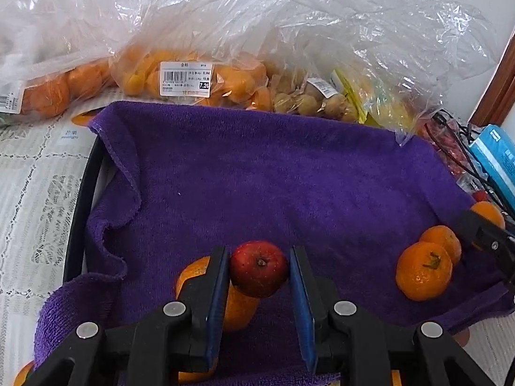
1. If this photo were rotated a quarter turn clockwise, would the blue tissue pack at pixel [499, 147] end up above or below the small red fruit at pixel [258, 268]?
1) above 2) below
2) below
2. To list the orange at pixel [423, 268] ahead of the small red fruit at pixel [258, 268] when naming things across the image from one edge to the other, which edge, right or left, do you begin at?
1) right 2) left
1) right
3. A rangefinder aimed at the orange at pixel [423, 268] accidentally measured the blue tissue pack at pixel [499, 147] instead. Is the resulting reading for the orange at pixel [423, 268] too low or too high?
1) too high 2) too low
1) too high
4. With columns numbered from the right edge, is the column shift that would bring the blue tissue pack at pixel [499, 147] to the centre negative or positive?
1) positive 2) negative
1) positive
